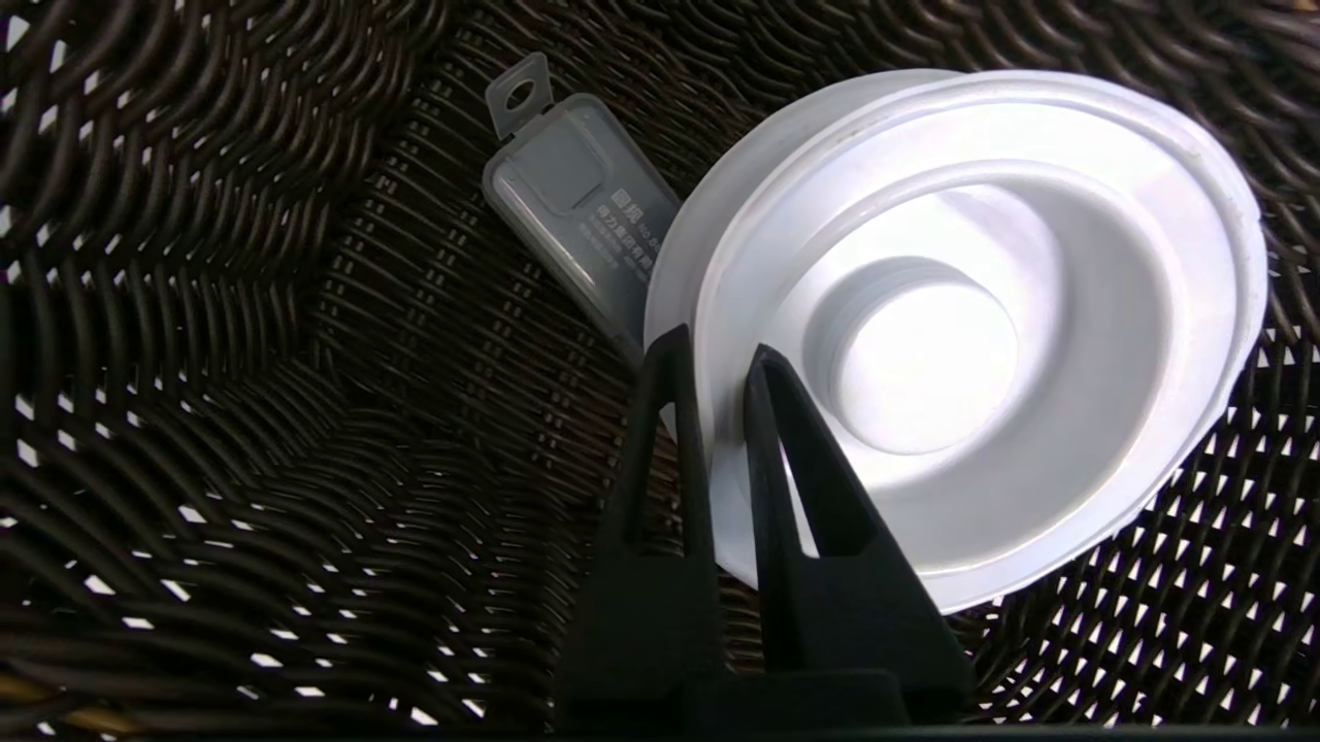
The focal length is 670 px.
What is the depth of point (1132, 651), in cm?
18.9
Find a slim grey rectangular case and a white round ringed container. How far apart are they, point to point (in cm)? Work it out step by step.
Slim grey rectangular case: at (587, 197), depth ≈ 15.9 cm
White round ringed container: at (980, 331), depth ≈ 16.2 cm
Gap across the image ≈ 10.1 cm
Depth gap = 16.2 - 15.9 = 0.3 cm
Distance = √(gap across the image² + depth gap²) = √(10.1² + 0.3²) = 10.1 cm
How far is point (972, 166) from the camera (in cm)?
13.9
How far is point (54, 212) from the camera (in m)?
0.095
